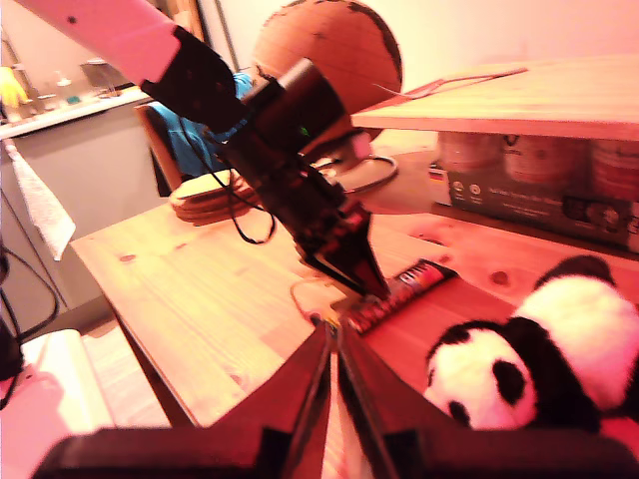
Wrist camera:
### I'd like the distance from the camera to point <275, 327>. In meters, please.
Close to 0.47 meters.

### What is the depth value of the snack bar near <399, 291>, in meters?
0.45 meters from the camera.

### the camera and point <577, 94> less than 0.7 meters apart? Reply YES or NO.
YES

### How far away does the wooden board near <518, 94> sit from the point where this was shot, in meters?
Maybe 0.54 meters.

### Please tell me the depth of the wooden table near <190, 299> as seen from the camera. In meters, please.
I'd estimate 0.56 meters.

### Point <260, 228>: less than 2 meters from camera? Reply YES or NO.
YES

